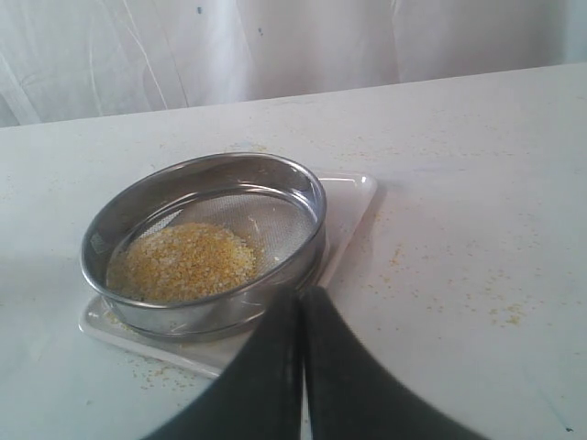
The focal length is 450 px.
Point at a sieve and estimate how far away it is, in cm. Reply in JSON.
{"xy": [266, 197], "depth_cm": 46.9}
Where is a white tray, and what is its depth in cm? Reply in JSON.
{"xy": [349, 190], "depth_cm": 46.7}
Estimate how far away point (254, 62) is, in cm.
78.4
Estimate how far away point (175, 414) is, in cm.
29.5
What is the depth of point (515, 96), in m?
0.576
